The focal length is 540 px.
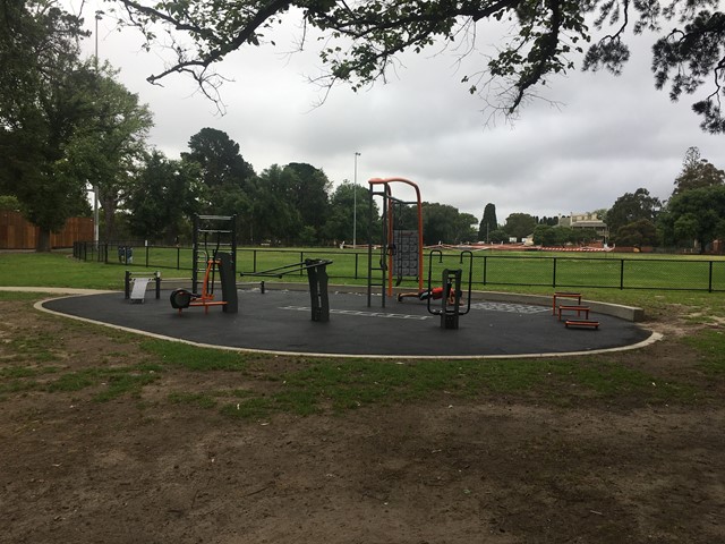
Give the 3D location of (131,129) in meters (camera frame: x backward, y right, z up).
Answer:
(-49.88, -21.30, 13.13)

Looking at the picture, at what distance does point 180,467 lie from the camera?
3627 mm

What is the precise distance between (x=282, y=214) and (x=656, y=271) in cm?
5738

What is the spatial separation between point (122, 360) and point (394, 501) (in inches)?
183

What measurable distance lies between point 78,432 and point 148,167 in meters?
57.2

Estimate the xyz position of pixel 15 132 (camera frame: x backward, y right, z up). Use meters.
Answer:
(-16.98, -10.92, 4.40)

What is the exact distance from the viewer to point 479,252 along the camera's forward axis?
63.1 metres

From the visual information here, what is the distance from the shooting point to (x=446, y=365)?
6578mm

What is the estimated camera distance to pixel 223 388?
546 centimetres

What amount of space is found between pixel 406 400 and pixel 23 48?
10282 mm

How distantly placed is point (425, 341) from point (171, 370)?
12.5 feet

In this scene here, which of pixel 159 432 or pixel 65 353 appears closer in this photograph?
pixel 159 432

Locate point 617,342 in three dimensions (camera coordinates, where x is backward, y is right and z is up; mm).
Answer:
(-8570, 4055, -1124)

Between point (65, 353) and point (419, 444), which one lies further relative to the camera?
point (65, 353)

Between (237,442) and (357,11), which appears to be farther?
(357,11)

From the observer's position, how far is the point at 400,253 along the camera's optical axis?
14.3 metres

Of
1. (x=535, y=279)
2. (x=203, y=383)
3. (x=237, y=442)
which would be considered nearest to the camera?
(x=237, y=442)

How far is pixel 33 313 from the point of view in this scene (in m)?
10.7

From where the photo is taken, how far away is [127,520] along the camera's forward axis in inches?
116

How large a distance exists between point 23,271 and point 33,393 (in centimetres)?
2086

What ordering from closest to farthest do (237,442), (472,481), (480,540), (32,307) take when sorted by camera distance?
1. (480,540)
2. (472,481)
3. (237,442)
4. (32,307)

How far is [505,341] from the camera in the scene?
841cm

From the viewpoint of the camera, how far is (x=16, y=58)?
33.2 ft
